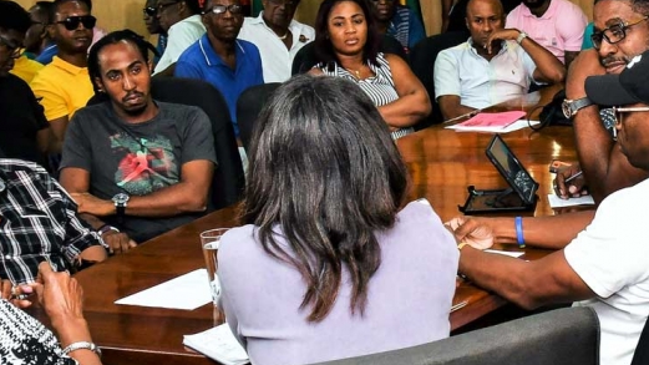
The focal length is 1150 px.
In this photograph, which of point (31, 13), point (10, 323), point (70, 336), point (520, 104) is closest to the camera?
point (10, 323)

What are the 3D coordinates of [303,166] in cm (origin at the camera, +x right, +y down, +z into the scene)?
(-3, -3, 190)

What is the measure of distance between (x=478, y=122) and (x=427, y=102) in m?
0.34

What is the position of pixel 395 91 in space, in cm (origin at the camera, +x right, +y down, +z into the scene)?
(31, -40, 506)

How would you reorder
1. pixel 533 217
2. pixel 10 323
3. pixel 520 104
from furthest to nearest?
pixel 520 104
pixel 533 217
pixel 10 323

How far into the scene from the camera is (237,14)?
5.84 meters

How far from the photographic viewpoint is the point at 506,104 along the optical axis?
211 inches

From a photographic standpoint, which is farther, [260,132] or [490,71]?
[490,71]

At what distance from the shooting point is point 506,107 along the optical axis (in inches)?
206

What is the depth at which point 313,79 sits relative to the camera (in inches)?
80.0

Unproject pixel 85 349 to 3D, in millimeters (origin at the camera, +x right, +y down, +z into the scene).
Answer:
(-449, 314, 2170)

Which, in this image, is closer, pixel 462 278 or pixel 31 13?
pixel 462 278

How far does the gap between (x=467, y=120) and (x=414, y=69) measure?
3.81ft

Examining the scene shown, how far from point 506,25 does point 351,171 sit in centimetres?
577

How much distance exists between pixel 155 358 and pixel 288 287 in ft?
1.57

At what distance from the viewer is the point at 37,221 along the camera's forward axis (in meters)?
3.37

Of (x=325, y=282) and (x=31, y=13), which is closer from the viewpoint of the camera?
(x=325, y=282)

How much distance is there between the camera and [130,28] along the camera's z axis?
7476 millimetres

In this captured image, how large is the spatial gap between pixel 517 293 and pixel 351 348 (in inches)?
24.8

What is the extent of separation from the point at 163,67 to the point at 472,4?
187cm

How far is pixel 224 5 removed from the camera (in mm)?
5770

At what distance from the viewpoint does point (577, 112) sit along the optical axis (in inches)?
133

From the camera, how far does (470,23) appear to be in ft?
19.1
